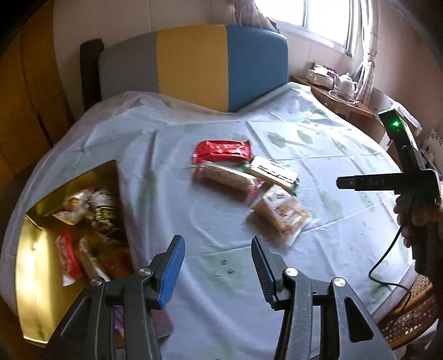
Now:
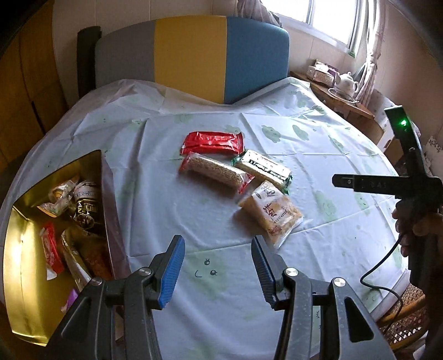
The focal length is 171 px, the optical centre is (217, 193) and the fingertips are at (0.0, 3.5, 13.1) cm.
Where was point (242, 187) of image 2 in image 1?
[253, 191]
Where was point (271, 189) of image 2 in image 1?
[280, 192]
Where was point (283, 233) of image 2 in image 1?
[294, 231]
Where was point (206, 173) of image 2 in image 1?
[219, 179]
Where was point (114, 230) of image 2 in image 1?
[133, 235]
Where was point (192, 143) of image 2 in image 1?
[203, 151]
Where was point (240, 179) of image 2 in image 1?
[250, 183]
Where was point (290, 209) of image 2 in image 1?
[299, 210]
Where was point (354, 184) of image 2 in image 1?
[355, 185]
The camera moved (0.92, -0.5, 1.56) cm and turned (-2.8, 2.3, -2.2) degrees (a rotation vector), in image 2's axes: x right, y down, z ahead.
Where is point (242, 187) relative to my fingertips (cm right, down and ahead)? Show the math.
Same point in image 1: (253, 191)
Lens distortion: small
Corrected for the turn = (253, 191) rotated by (2.8, -2.3, 2.2) degrees = (246, 184)
Parallax in x = 246 - 242 = 4 px, too small to triangulate
Depth ≈ 24.5 cm
Right of the camera = (x - centre x) * depth / focal length = (242 - 217) * 24.5 / 171 = 3.6 cm
Down from the camera = (y - centre y) * depth / focal length = (187 - 193) * 24.5 / 171 = -0.9 cm
Offset = (right, down, depth) - fingertips = (3.6, -0.9, 24.5) - (0.0, 3.5, 13.1) = (3.6, -4.4, 11.4) cm
Is that point where the fingertips would close? no
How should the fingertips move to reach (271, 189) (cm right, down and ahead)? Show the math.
Same point in image 1: (280, 192)
Lens distortion: small
Corrected for the turn = (280, 192) rotated by (2.8, -2.3, 2.2) degrees = (273, 186)
Parallax in y = 186 - 189 = -3 px, too small to triangulate
Depth ≈ 23.9 cm
Right of the camera ≈ 7.8 cm
Down from the camera ≈ -0.5 cm
Offset = (right, down, depth) - fingertips = (7.8, -0.5, 23.9) - (0.0, 3.5, 13.1) = (7.8, -4.0, 10.8) cm
Is that point where the fingertips would close? no
